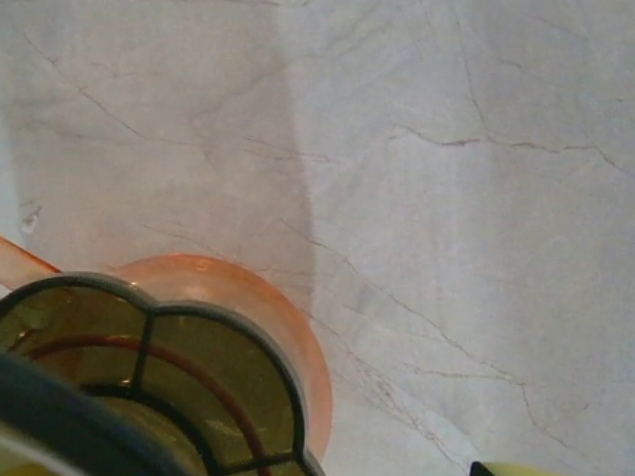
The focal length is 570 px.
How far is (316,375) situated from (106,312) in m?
0.108

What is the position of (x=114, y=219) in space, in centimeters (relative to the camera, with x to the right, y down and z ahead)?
(-7.5, -0.7, 20.5)

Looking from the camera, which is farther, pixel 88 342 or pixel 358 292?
pixel 358 292

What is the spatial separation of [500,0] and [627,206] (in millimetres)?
84

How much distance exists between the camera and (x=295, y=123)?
0.206 meters

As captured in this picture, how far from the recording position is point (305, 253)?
0.206m

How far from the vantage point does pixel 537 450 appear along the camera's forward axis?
208mm

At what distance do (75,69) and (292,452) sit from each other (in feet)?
0.534

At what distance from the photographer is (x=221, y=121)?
205 mm

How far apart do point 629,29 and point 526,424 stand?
0.141 m

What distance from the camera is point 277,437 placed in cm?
11.4

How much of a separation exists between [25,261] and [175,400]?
0.124 metres

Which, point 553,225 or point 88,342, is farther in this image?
point 553,225

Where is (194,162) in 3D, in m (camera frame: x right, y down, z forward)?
(-0.045, -0.027, 0.205)

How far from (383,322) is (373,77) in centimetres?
8.7

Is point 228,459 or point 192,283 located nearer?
point 228,459

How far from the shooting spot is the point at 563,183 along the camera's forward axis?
0.680ft

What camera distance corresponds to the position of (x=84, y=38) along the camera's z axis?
0.670ft

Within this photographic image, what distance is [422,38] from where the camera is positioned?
0.206 m

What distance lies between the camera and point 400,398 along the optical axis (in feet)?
0.681

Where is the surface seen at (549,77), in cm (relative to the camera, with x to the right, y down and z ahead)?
(7.9, -5.5, 20.7)
